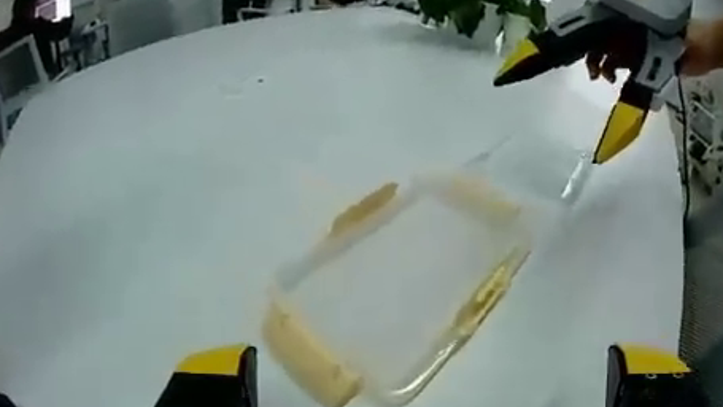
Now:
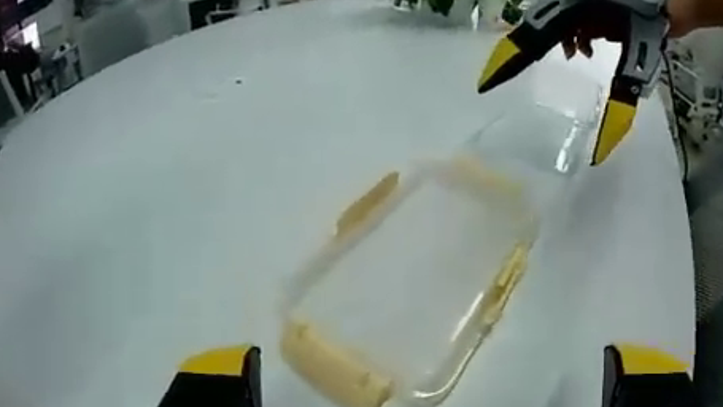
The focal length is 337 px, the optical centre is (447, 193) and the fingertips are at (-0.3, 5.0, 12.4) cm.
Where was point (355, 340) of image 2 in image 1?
[336, 336]
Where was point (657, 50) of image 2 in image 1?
[670, 65]
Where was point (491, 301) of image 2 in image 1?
[469, 314]
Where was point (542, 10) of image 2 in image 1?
[567, 21]
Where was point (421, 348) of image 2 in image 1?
[397, 351]
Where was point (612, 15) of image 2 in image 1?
[632, 33]
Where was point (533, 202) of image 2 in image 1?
[529, 226]
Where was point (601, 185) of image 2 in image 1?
[600, 212]
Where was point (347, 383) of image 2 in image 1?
[319, 374]
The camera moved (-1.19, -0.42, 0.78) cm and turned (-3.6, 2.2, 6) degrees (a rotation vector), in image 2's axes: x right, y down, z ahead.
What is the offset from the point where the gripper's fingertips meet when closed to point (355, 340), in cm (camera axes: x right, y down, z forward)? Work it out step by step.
In image 1: (336, 336)
Lens distortion: too large to triangulate
Depth by eye ≈ 16.3 cm
Right of the camera ≈ -4.9 cm
Down from the camera ≈ 7.9 cm
From the fingertips = (right, down, depth) - fingertips = (-4.9, 7.9, 16.3) - (-0.3, 5.0, 12.4) = (-4.6, 2.9, 3.9) cm
Between the fingers? no
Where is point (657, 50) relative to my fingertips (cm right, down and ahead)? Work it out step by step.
In image 1: (670, 65)
Lens distortion: too large to triangulate
Depth by eye ≈ 19.9 cm
Right of the camera ≈ 15.7 cm
Down from the camera ≈ -10.7 cm
From the fingertips = (right, down, depth) - fingertips = (15.7, -10.7, 19.9) - (-0.3, 5.0, 12.4) = (16.0, -15.7, 7.5) cm
Between the fingers? no
